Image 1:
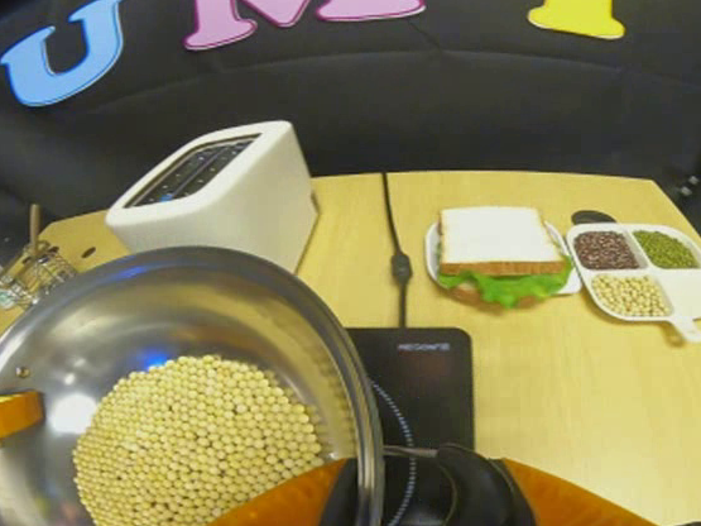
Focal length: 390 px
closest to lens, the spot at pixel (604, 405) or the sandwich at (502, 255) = The spot at pixel (604, 405)
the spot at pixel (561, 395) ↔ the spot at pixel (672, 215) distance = 0.390 meters
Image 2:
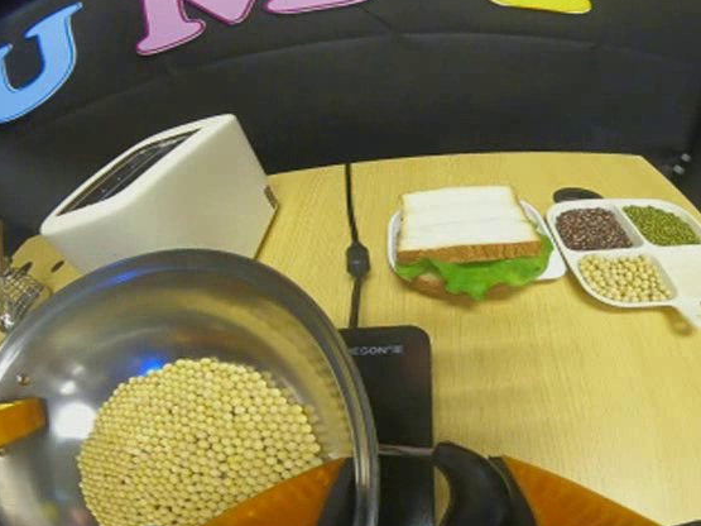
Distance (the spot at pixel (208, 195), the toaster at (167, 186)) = 0.052 meters
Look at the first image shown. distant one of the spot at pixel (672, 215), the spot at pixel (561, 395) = The spot at pixel (672, 215)
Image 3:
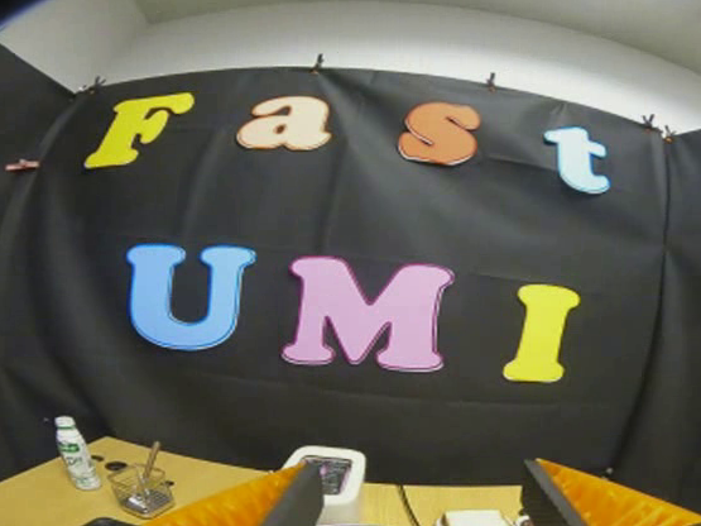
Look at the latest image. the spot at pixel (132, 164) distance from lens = 0.872 meters
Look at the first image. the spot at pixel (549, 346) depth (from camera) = 0.260 meters
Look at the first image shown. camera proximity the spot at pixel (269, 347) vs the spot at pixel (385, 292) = The spot at pixel (269, 347)
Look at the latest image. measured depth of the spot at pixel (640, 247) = 0.746 meters
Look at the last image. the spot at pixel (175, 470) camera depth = 0.679 meters
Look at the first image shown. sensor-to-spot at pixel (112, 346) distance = 0.214 meters
